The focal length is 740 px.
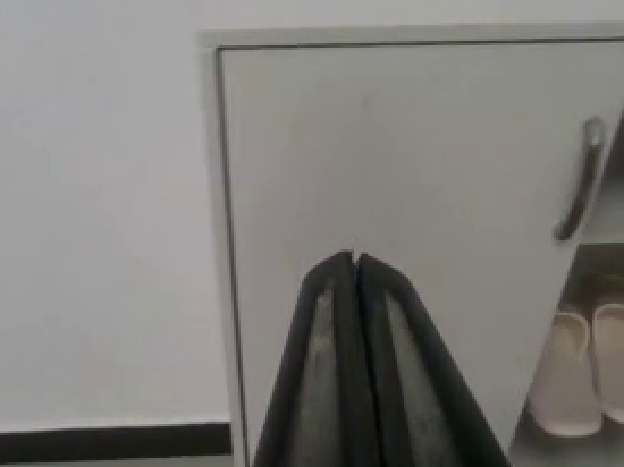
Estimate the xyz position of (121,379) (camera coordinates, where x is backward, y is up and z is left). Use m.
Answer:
(-1.110, -0.222, 0.290)

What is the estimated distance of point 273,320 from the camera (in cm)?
58.8

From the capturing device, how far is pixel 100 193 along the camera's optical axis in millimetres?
895

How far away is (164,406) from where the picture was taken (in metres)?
1.158

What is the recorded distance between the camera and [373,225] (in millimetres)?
545

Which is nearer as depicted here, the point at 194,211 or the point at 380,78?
the point at 380,78

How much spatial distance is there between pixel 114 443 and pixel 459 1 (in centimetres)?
95.4

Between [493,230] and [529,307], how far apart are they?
0.099 m

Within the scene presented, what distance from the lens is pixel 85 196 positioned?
0.895 m

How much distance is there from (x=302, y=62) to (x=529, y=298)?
0.958ft

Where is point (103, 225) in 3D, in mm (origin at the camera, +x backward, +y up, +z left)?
(-924, 9, 259)

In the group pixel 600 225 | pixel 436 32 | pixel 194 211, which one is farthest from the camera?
pixel 194 211

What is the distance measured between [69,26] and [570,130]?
0.507 m

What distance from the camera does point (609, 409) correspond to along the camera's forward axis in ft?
2.640

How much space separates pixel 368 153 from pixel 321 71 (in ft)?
0.227

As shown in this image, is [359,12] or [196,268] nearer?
[359,12]

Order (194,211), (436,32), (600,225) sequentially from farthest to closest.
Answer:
1. (194,211)
2. (600,225)
3. (436,32)

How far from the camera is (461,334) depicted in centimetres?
63.3

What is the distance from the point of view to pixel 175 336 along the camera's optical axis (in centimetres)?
105.9

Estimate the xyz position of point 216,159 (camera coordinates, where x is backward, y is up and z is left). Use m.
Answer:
(-0.485, 0.046, 0.062)

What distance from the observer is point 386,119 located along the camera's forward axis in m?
0.492

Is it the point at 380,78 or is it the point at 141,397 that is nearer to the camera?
the point at 380,78

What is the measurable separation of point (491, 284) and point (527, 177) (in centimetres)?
10.3
